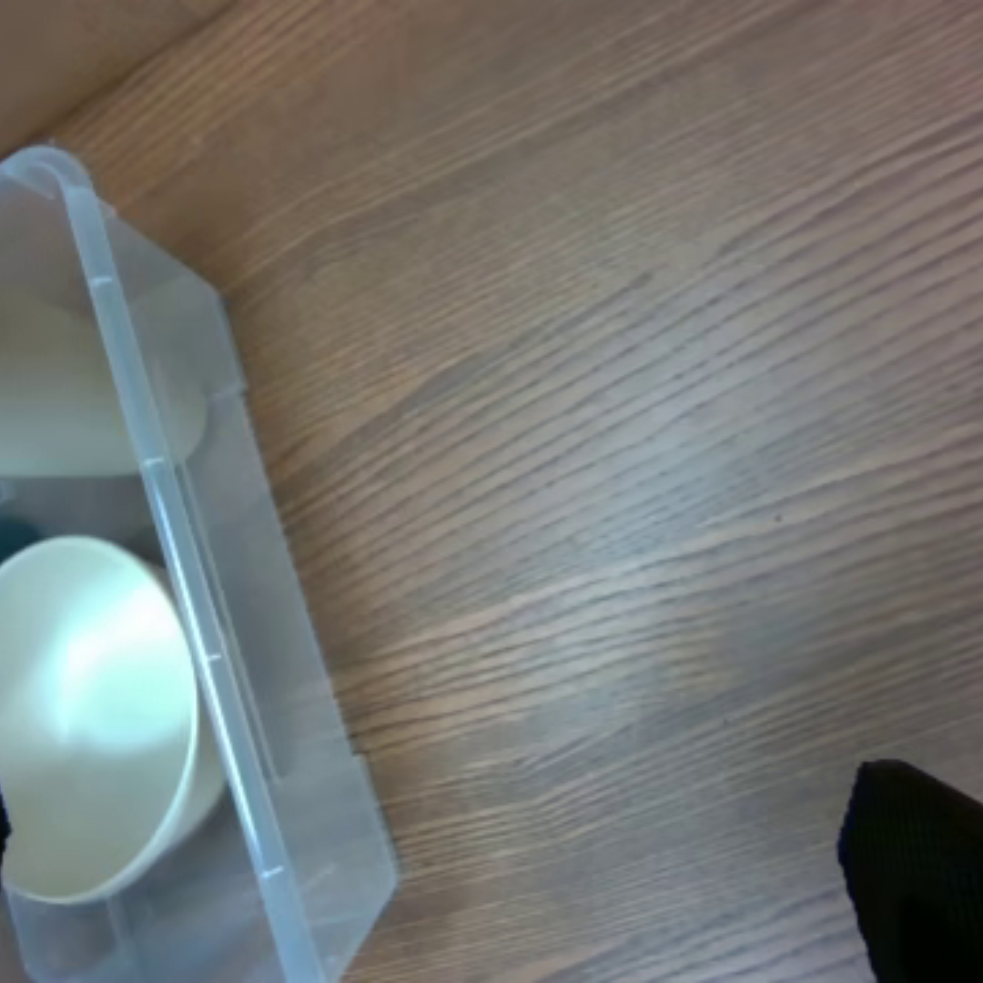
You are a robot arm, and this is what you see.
Q: If the end effector travels 78 centimetres straight along where it's pointed, does it stop short of the white bowl at (69, 686)? (Y/N)
A: N
Q: Is the tool tip left of the white bowl at (69, 686)? (Y/N)
A: N
